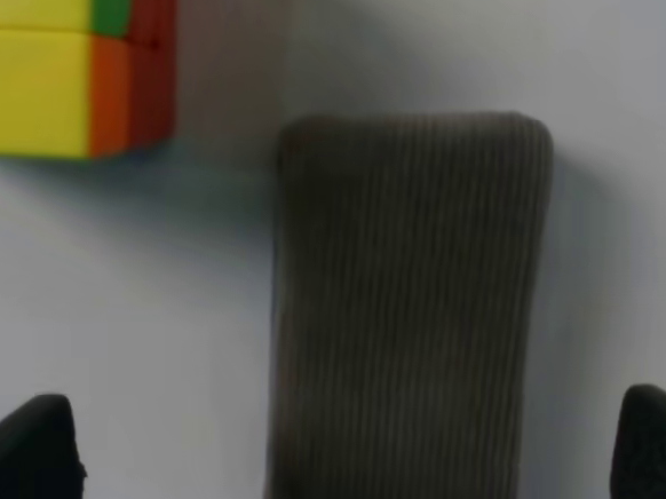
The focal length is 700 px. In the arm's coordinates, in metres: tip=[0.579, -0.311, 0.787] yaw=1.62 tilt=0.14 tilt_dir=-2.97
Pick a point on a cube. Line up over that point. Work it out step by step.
Cube: at (65, 52)
Going straight down, the gripper lands at: (337, 314)
Error right in the image ≈ -0.044 m
Error up in the image ≈ 0.057 m
Image right, in the arm's axes = (cos(yaw), sin(yaw)) = (cos(1.62), sin(1.62)) = (-0.049, 0.999)
Image up, in the arm's axes = (-sin(yaw), cos(yaw)) = (-0.999, -0.049)
Move = error right * image right + error up * image up = -0.044 * (-0.049, 0.999) + 0.057 * (-0.999, -0.049) = (-0.055, -0.047) m
Goal = tip + move = (0.579, -0.311) + (-0.055, -0.047) = (0.524, -0.358) m
Distance to move = sqrt((-0.055)^2 + (-0.047)^2) = 0.072 m
Lined up already (within 0.02 m)? 0.072 >= 0.02, so no
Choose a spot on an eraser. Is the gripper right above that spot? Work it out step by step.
Eraser: at (407, 300)
Going straight down, the gripper lands at: (337, 314)
Error right in the image ≈ 0.016 m
Error up in the image ≈ 0.003 m
Image right, in the arm's axes = (cos(yaw), sin(yaw)) = (cos(1.62), sin(1.62)) = (-0.049, 0.999)
Image up, in the arm's axes = (-sin(yaw), cos(yaw)) = (-0.999, -0.049)
Move = error right * image right + error up * image up = 0.016 * (-0.049, 0.999) + 0.003 * (-0.999, -0.049) = (-0.004, 0.016) m
Goal = tip + move = (0.579, -0.311) + (-0.004, 0.016) = (0.575, -0.295) m
Distance to move = sqrt((-0.004)^2 + 0.016^2) = 0.016 m
Lined up (within 0.02 m)? 0.016 < 0.02, so yes
